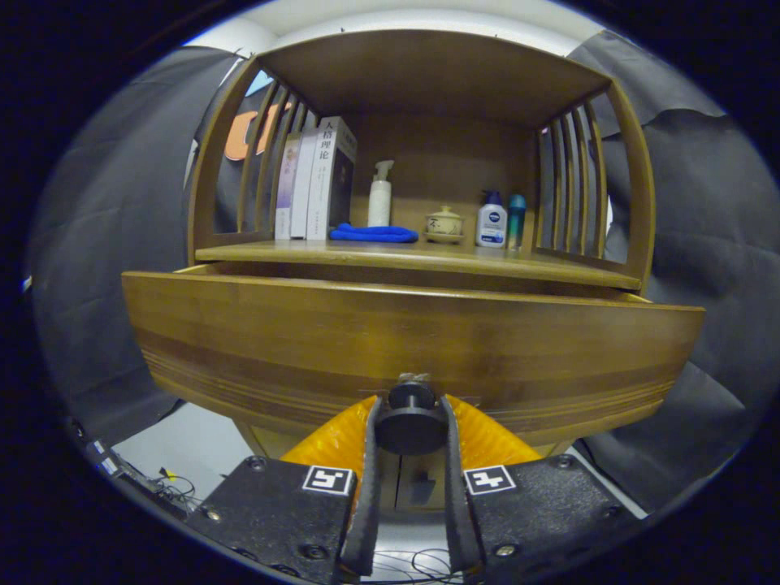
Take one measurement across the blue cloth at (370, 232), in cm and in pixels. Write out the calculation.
Real size ~ 14.0 cm
Edges: (333, 230), (418, 235)
Apparent size = sqrt((418 - 333)**2 + (235 - 230)**2) = 85 px
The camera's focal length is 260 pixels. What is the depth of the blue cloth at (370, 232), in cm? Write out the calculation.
Distance = focal length * real size / apparent size = 260 * 14.0 / 85 = 42.8 cm
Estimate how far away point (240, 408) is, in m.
0.14
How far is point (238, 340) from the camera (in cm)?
13.3
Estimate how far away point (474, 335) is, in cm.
13.2
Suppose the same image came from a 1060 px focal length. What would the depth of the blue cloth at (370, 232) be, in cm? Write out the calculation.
Distance = focal length * real size / apparent size = 1060 * 14.0 / 85 = 174.6 cm
